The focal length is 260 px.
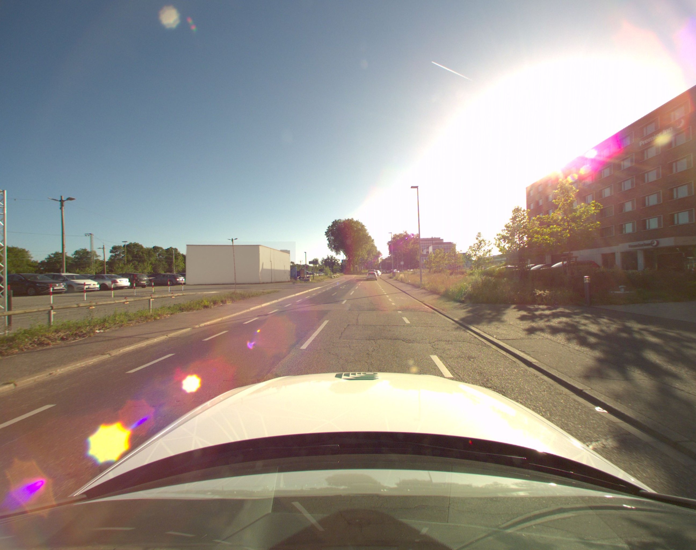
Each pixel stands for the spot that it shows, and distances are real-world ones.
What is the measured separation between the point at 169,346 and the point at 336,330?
3746 millimetres

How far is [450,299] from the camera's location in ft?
41.9

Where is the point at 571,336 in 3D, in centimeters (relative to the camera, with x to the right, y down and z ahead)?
(467, 133, 556)

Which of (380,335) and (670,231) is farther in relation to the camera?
(670,231)

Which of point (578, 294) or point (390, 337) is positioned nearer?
point (390, 337)

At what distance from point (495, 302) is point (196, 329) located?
11.0 m

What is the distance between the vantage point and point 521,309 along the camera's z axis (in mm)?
8977

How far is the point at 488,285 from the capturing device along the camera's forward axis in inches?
538

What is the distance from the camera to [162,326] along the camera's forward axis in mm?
7834

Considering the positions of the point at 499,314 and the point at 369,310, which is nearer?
the point at 499,314

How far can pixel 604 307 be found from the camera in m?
8.71

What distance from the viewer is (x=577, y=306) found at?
9.05 meters

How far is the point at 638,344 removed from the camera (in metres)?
4.83

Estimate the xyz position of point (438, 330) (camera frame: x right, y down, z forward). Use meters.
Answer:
(2.17, 1.42, 6.57)

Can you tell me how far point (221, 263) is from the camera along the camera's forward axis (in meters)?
73.9

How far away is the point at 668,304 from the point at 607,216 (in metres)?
43.4

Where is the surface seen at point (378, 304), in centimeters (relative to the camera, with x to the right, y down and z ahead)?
(112, 134, 1147)

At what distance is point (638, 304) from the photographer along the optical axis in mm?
8796

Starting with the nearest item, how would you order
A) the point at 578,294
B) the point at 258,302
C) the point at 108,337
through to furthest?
1. the point at 108,337
2. the point at 578,294
3. the point at 258,302

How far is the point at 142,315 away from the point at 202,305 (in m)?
2.70

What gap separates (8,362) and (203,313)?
5.41m

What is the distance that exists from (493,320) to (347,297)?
316 inches

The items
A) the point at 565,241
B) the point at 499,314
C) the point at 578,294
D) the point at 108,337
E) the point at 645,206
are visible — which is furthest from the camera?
the point at 645,206
